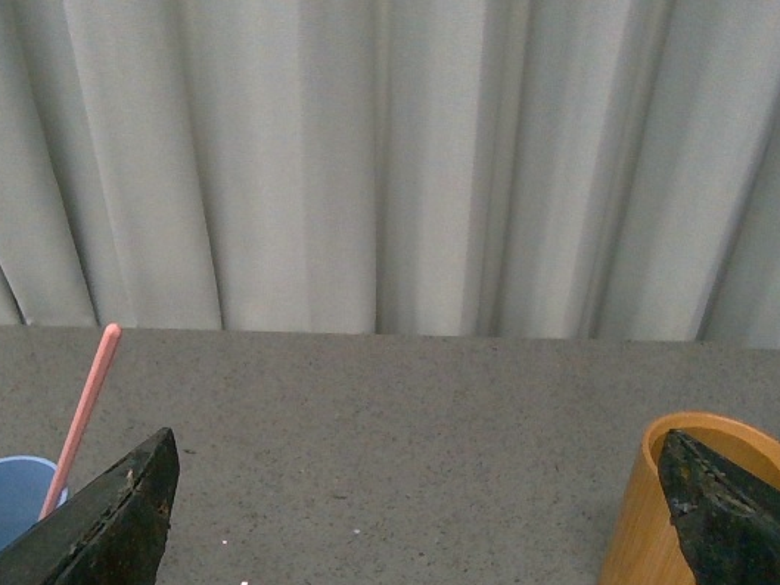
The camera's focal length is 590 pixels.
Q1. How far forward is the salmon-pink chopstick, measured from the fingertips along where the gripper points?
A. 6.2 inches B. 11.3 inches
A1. A

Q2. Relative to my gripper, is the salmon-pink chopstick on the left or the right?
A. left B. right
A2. A

